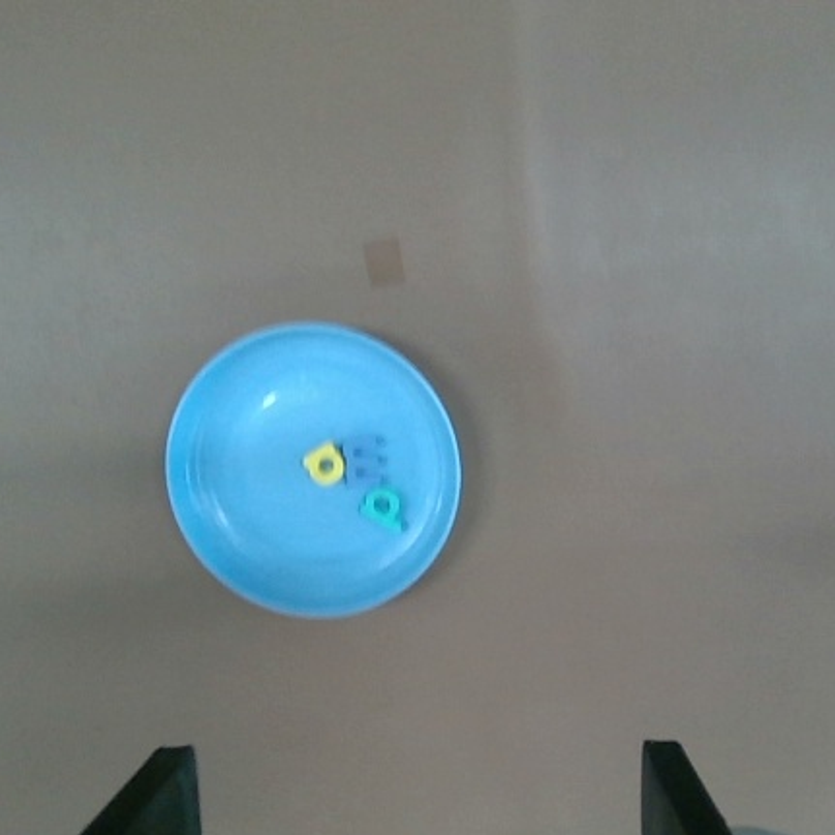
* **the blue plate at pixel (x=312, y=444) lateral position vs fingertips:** left by 9.9 cm
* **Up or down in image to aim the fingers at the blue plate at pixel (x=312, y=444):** up
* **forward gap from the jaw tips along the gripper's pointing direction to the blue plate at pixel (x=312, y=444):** 35.9 cm
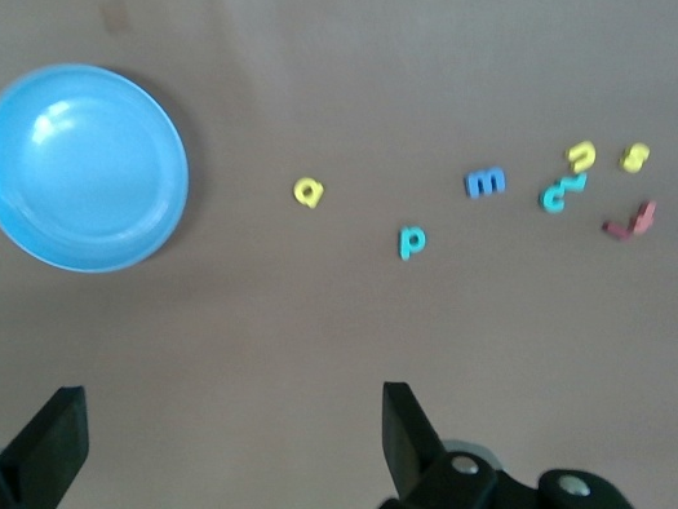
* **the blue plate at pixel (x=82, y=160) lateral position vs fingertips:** left by 17.3 cm
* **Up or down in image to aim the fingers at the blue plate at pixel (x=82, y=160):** up
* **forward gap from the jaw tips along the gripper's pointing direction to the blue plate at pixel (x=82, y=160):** 33.2 cm
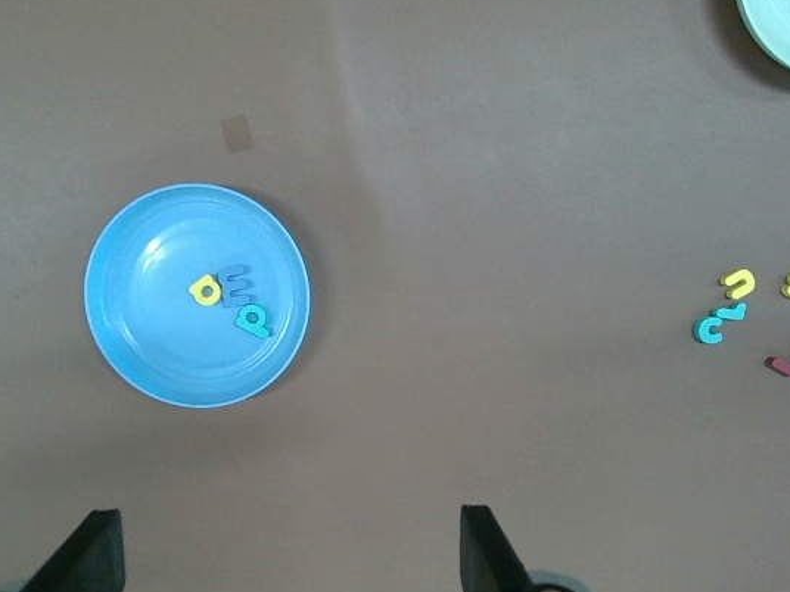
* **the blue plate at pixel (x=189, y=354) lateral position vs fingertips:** left by 12.0 cm
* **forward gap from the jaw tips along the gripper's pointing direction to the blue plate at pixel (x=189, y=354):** 36.2 cm
